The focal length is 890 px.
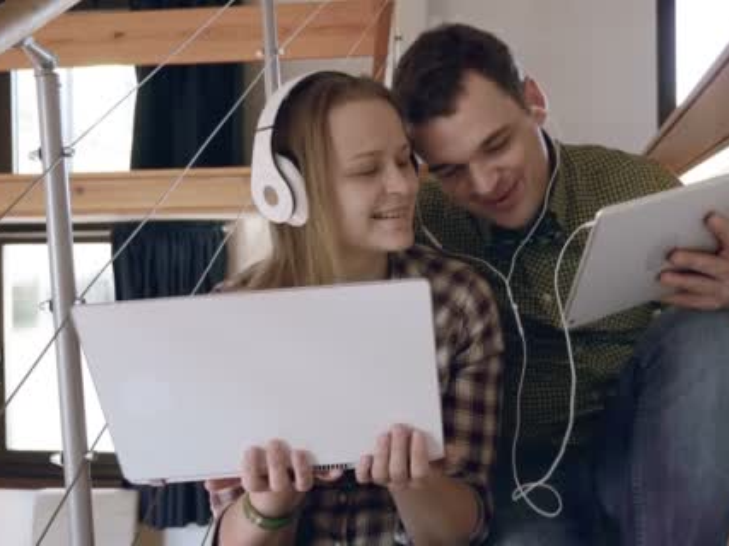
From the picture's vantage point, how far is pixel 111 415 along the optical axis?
30.3 inches

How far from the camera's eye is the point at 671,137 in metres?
1.25

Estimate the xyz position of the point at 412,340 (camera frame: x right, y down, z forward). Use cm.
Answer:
(4, 5, 71)

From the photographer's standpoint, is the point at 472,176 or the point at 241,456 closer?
the point at 241,456

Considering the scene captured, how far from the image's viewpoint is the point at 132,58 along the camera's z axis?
218cm

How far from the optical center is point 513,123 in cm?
105

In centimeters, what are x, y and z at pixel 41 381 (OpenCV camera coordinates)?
(-132, 44, 373)

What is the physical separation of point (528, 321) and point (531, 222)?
12 centimetres

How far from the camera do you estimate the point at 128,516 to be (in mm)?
3495

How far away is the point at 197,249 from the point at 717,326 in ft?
9.12

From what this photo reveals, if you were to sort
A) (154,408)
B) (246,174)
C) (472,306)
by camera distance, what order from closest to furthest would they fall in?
(154,408)
(472,306)
(246,174)

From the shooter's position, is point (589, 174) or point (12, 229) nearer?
point (589, 174)

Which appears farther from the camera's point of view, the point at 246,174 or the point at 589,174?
the point at 246,174

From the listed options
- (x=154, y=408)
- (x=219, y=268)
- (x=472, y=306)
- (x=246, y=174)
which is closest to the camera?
(x=154, y=408)

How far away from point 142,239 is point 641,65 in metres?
1.92

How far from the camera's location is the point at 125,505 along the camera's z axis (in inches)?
138

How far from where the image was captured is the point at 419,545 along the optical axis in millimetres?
916

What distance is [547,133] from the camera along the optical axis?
3.79ft

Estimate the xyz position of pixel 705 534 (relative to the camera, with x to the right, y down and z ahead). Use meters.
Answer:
(0.30, 0.23, 0.78)

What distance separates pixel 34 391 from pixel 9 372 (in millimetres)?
134

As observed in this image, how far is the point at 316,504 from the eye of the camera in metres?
0.98

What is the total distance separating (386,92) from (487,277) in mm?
264

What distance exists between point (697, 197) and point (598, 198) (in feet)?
1.27
